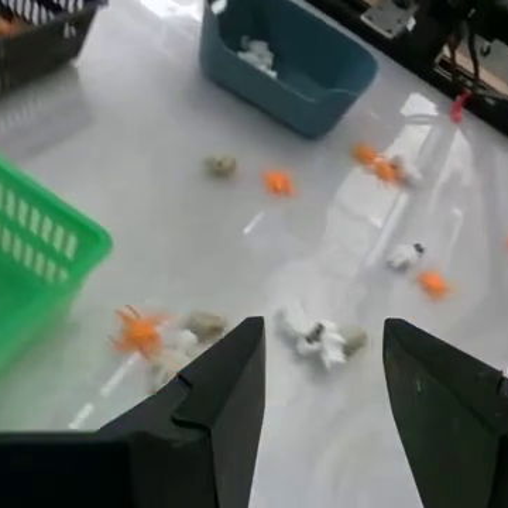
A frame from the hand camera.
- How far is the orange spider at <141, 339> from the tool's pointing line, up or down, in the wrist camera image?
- down 7 cm
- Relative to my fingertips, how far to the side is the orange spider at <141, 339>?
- left 9 cm
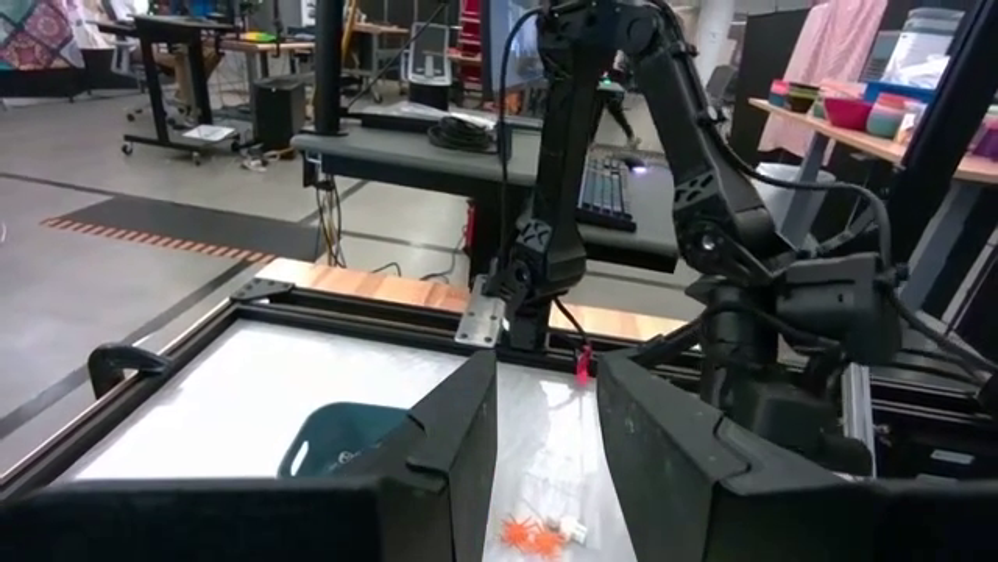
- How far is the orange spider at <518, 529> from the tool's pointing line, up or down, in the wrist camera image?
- down 28 cm
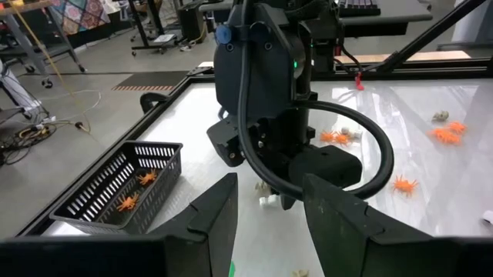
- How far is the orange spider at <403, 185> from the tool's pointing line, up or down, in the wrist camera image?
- down 11 cm
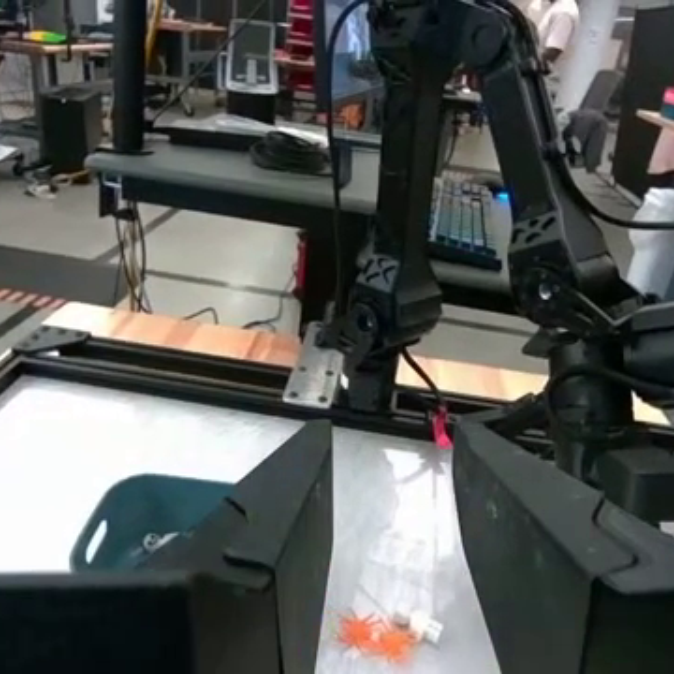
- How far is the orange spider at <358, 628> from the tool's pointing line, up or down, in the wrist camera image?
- down 27 cm
